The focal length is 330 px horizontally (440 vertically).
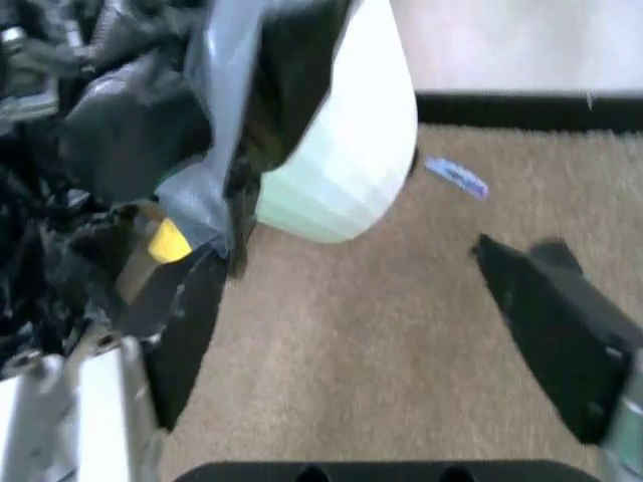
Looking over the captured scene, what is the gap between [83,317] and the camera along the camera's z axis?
2.023 feet

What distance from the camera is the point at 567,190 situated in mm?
457

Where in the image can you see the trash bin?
[347, 152]

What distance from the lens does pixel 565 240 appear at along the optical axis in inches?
16.86

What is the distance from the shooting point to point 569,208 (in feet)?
1.460

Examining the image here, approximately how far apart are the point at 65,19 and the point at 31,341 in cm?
58.4

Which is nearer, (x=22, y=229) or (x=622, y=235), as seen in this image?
(x=622, y=235)

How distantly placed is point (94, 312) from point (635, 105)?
898mm

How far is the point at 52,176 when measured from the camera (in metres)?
0.612

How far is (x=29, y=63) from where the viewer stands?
0.232 m

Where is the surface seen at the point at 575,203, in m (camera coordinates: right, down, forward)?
(0.358, -0.041, 0.445)

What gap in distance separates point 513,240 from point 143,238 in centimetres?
67.0

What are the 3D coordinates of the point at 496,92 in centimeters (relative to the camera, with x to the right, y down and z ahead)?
(28.5, -17.8, 51.2)

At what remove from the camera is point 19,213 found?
1.961ft

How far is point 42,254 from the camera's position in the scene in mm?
596

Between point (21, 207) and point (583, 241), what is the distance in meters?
0.917
